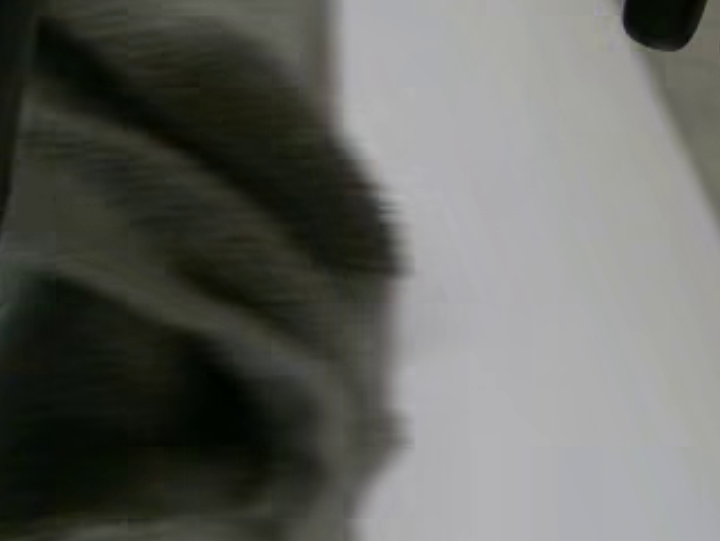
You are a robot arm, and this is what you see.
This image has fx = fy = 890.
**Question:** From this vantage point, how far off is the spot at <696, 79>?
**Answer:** 0.675 meters

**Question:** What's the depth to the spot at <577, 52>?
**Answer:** 0.606 meters

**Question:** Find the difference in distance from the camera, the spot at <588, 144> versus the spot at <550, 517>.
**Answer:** 0.201 meters

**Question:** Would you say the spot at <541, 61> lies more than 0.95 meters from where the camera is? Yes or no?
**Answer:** no

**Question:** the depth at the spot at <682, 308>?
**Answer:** 0.553 meters

